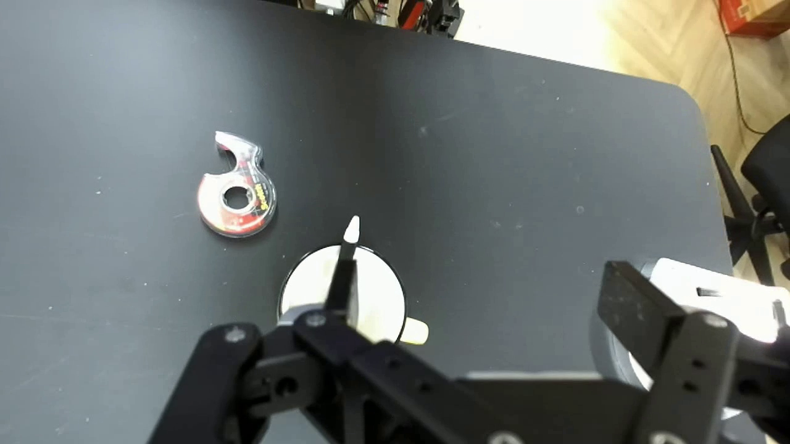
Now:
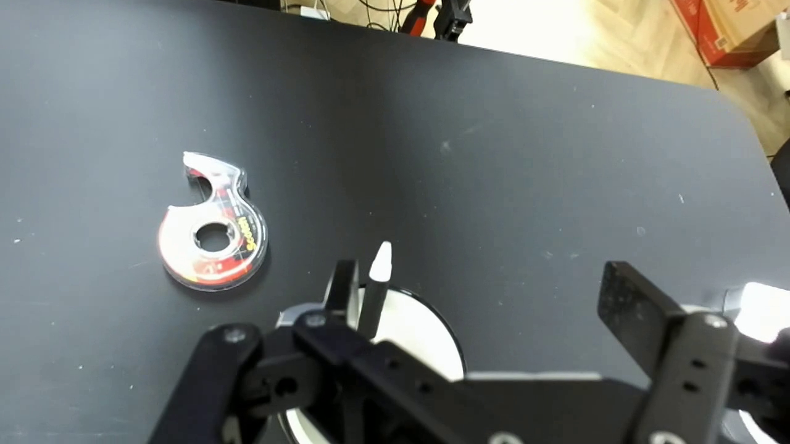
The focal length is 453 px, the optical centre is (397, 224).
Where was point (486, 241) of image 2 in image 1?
[448, 211]
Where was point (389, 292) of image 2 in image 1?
[356, 249]
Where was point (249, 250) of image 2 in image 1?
[263, 209]
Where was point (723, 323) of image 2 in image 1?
on the gripper
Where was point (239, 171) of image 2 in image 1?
[257, 148]
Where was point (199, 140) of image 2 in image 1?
[225, 120]
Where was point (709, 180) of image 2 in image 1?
[651, 169]
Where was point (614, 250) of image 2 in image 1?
[554, 223]
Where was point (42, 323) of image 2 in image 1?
[118, 252]
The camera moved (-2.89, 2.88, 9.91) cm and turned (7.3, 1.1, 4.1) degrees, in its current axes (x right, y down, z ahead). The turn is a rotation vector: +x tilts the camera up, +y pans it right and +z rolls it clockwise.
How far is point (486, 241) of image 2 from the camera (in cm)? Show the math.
In image 1: (448, 211)
Lens distortion: small
Without the rotation = (448, 211) rotated by (-7.3, -1.1, -4.1) degrees = (440, 265)
Parallax in x = 440 - 486 = -46 px
Pixels from centre = 440 - 397 = 43 px
Depth = (focal length * move right - pixels from centre * move ahead) / parallax = (453 * (-2.89) - 43 * 9.91) / (-46) = (-1309.17 - 426.13) / (-46) = -1735.3 / (-46) = 37.7 cm
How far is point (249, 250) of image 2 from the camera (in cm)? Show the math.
In image 1: (263, 209)
Lens distortion: small
Without the rotation = (263, 209) rotated by (-7.3, -1.1, -4.1) degrees = (254, 277)
Parallax in y = 277 - 250 = 27 px
Pixels from centre = 277 - 224 = 53 px
Depth = (focal length * move down - pixels from centre * move ahead) / parallax = (453 * 2.88 - 53 * 9.91) / 27 = (1304.64 - 525.23) / 27 = 779.41 / 27 = 28.9 cm
